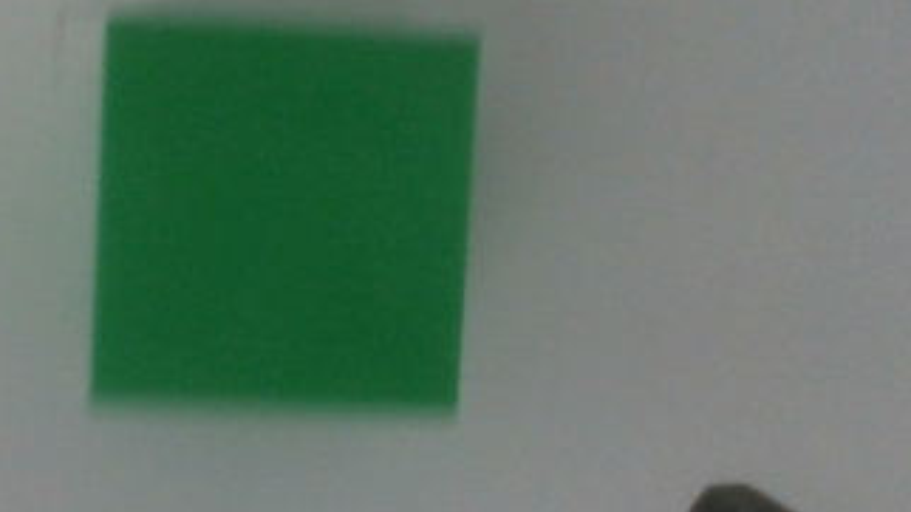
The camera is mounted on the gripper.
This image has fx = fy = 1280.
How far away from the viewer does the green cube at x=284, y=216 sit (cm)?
16.0

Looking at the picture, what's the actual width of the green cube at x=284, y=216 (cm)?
4.7

